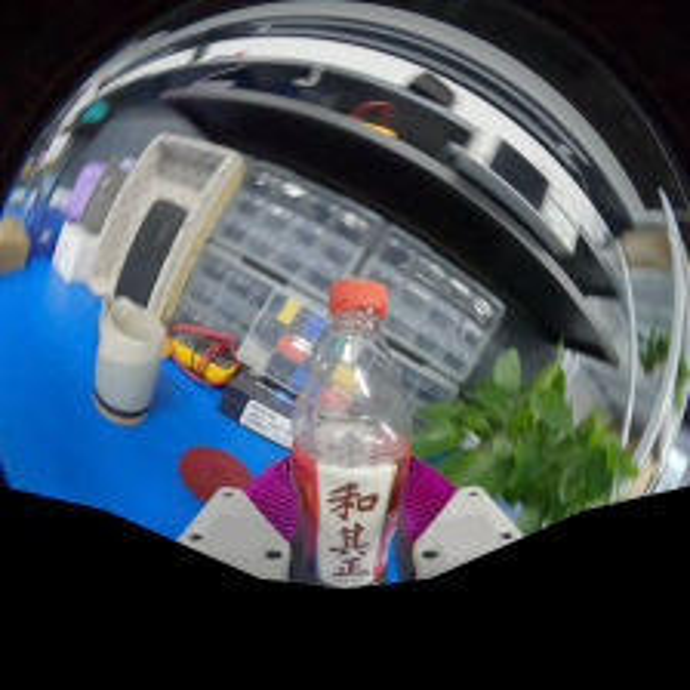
Please report the distance between the lens and the spot at (220, 324). [cm]
Answer:
45.4 centimetres
What depth does the camera see the spot at (226, 235) at? [cm]
Answer:
42.1 centimetres
Would you say the spot at (380, 118) or the spot at (383, 491) is farther from the camera?
Answer:
the spot at (380, 118)
